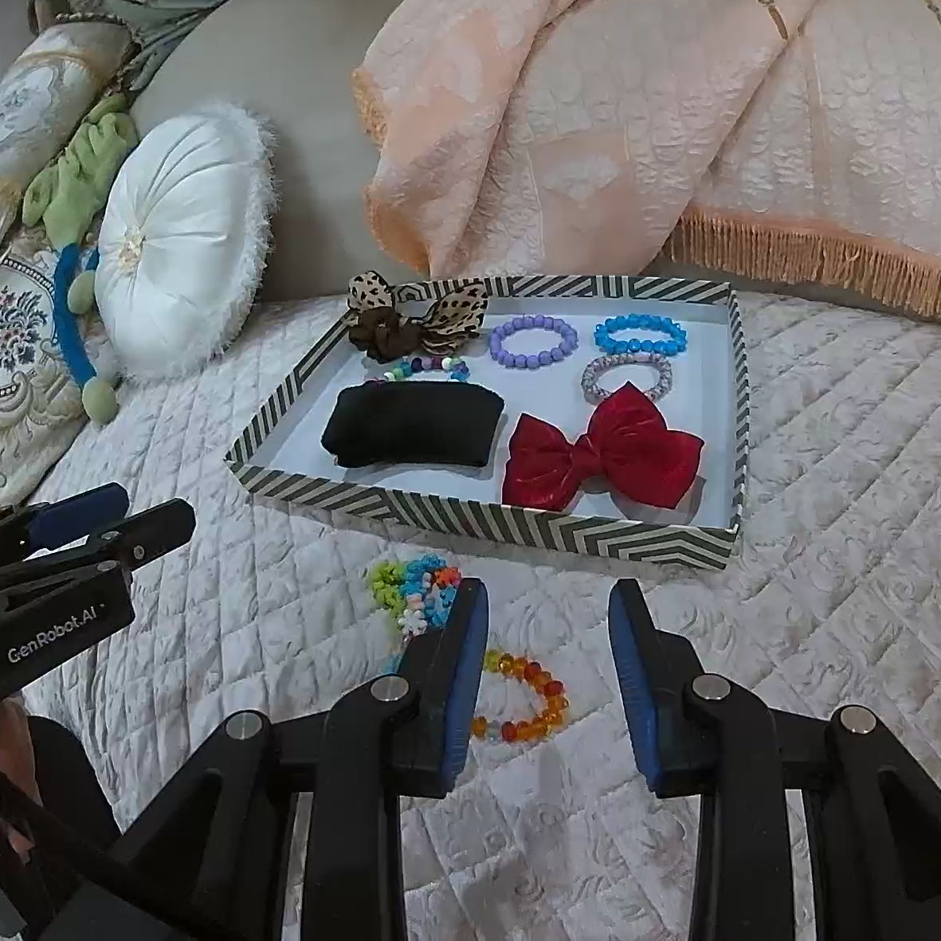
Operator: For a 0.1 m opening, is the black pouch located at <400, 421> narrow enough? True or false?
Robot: True.
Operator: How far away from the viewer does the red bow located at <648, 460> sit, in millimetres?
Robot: 247 mm.
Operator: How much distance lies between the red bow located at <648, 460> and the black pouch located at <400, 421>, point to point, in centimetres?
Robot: 14.8 cm.
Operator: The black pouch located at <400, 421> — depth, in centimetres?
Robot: 28.9 cm.
